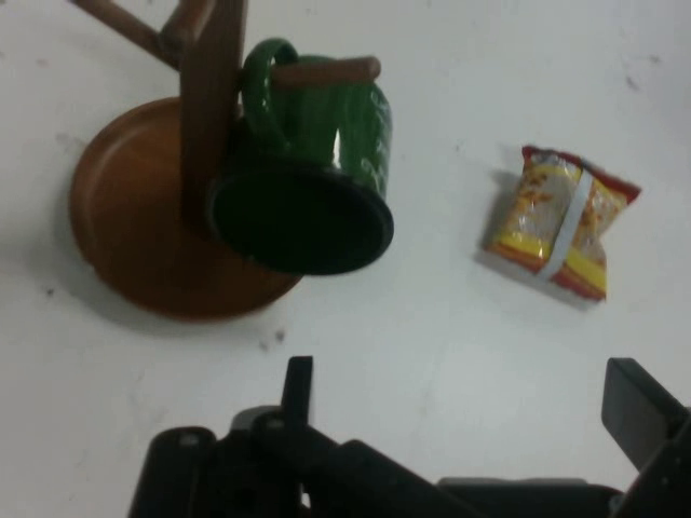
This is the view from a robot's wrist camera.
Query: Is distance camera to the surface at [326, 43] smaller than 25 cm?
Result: No
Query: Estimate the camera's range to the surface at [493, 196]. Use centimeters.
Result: 46.2 cm
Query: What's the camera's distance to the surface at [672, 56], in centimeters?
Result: 55.5 cm
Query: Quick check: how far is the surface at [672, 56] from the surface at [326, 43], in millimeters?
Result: 298 mm
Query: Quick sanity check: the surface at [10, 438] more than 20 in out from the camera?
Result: No
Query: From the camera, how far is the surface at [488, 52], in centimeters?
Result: 51.2 cm
